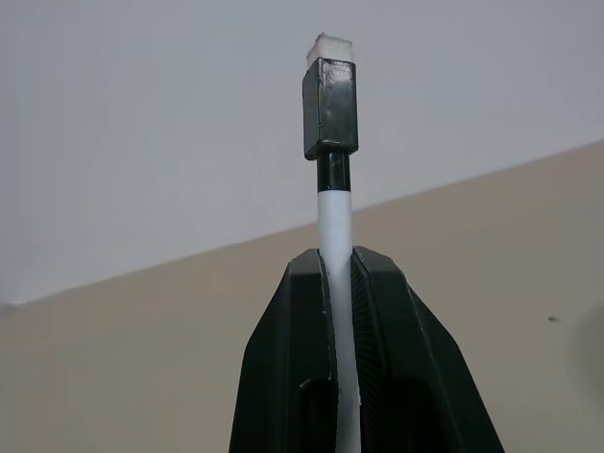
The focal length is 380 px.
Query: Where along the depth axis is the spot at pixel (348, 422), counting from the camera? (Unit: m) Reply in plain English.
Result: From where the picture was taken, the spot at pixel (348, 422) is about 0.081 m away.
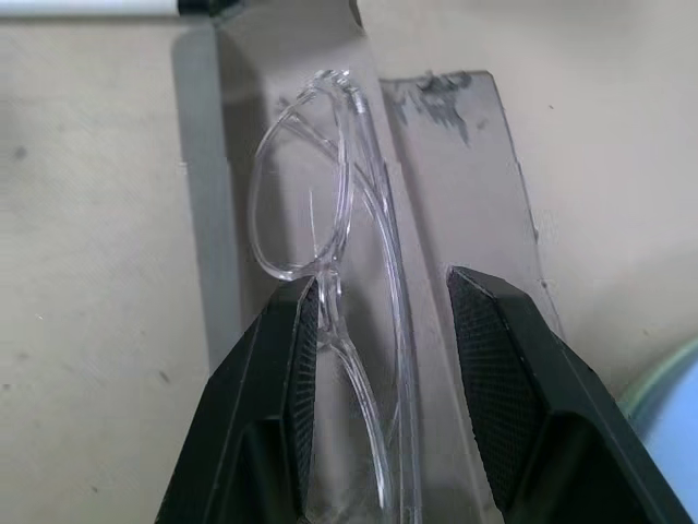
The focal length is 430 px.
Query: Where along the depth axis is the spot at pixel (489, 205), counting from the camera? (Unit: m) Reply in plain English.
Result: From where the picture was taken, the spot at pixel (489, 205) is about 0.141 m away.
